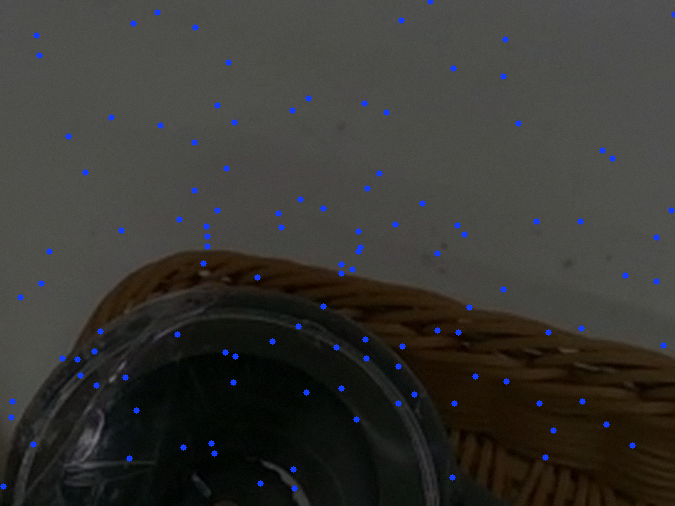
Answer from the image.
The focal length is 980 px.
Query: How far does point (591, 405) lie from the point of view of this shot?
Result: About 24.5 cm.
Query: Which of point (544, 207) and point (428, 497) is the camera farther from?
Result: Point (544, 207).
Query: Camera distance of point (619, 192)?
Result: About 32.9 cm.
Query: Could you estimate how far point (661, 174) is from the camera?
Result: About 33.0 cm.
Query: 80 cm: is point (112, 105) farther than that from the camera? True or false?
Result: False.
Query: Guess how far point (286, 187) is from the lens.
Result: About 34.4 cm.
